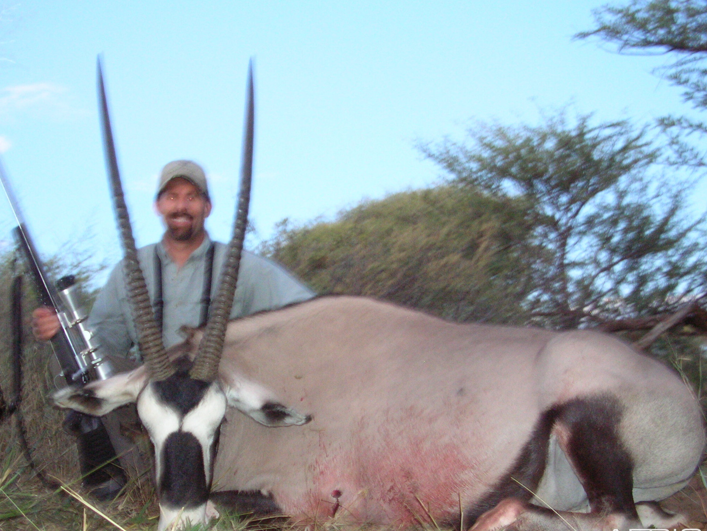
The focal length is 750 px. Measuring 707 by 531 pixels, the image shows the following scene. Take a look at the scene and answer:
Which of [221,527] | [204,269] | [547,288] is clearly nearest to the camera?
[221,527]

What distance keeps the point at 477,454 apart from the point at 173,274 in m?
2.04

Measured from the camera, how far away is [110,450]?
397cm

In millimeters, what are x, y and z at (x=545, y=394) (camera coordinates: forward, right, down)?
(3013, 778, 521)

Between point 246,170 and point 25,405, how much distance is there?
8.55 feet

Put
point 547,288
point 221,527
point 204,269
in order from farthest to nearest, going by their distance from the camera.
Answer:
point 547,288 → point 204,269 → point 221,527

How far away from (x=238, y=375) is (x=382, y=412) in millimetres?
641

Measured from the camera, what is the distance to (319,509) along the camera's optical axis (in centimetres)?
324

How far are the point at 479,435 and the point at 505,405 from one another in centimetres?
17

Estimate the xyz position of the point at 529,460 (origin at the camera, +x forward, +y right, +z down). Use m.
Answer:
(3.00, 0.71, 0.78)

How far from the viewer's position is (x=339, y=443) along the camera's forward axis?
10.7 ft

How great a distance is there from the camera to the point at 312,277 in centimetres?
647

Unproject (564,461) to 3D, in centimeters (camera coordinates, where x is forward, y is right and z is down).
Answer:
(302, 86, 80)

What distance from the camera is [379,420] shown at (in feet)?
10.6

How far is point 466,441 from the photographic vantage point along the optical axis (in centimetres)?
307

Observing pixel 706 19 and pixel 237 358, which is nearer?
pixel 237 358

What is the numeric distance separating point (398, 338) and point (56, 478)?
1.82 meters

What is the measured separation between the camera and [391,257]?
6.09 m

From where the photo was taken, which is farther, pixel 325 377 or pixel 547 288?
pixel 547 288

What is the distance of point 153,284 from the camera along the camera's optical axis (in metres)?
4.16

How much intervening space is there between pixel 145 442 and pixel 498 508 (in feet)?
6.69

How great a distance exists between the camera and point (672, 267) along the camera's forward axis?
6.51m

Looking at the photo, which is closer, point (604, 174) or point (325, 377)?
point (325, 377)
